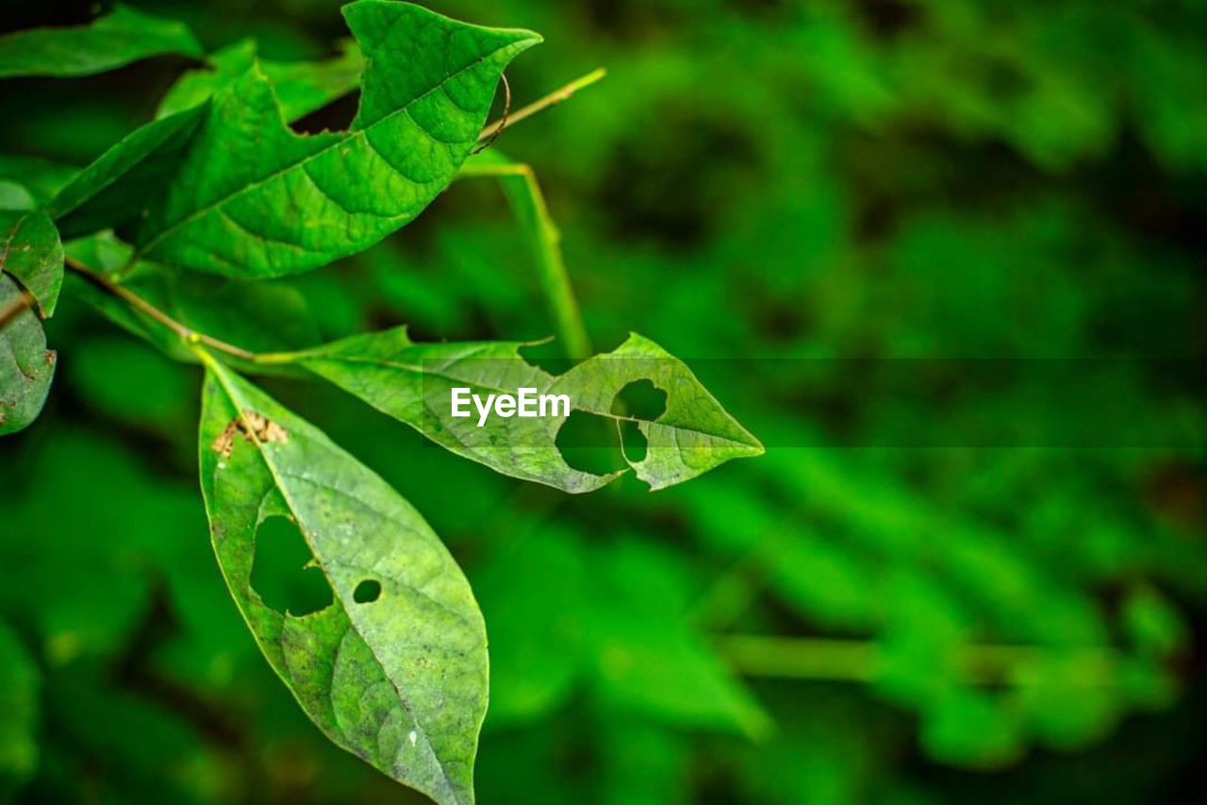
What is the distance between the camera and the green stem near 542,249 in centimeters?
30.7 centimetres
